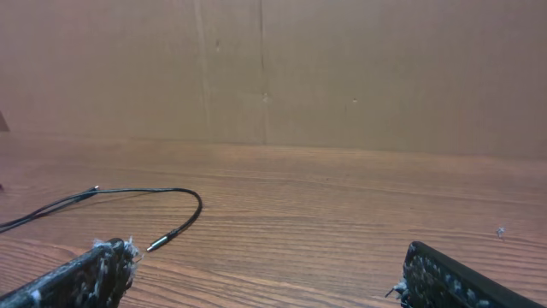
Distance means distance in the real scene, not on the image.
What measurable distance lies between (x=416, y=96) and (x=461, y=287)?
555mm

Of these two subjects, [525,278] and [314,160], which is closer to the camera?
[525,278]

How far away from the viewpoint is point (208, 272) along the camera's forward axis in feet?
1.064

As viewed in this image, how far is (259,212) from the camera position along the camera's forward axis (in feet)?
1.388

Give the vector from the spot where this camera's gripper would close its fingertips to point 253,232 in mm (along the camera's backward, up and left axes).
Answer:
(-290, -75, 24)

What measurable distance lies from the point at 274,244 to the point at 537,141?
21.78 inches

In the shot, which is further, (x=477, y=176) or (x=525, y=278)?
(x=477, y=176)

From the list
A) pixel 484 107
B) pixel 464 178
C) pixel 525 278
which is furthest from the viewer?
pixel 484 107

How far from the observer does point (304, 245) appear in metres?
0.358

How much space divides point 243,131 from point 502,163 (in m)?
0.532

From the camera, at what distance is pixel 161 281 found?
12.43 inches

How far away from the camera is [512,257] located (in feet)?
1.060

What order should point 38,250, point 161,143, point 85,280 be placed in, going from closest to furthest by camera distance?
point 85,280
point 38,250
point 161,143

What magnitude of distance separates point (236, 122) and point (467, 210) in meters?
0.476

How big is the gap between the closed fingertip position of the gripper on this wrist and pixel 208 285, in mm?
249

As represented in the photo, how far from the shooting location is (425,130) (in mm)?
569

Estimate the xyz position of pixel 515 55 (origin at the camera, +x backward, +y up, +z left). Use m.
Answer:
(-0.484, 0.172, -0.431)

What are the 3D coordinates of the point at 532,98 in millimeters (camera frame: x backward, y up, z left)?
(-504, 99, -480)

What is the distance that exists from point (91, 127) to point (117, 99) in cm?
13.6

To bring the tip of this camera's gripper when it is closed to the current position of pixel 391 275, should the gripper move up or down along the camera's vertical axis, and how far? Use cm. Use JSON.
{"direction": "down", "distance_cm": 10.2}

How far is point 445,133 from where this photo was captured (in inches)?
22.12

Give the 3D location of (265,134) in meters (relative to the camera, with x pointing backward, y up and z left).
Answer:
(-0.654, 0.043, 0.013)

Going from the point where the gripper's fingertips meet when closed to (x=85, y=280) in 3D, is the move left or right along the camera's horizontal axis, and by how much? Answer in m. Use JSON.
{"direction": "left", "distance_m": 0.047}

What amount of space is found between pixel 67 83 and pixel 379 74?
2.549 feet

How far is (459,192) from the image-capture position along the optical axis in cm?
44.9

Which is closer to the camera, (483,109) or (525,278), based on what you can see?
(525,278)

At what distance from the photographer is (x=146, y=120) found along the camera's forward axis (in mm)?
715
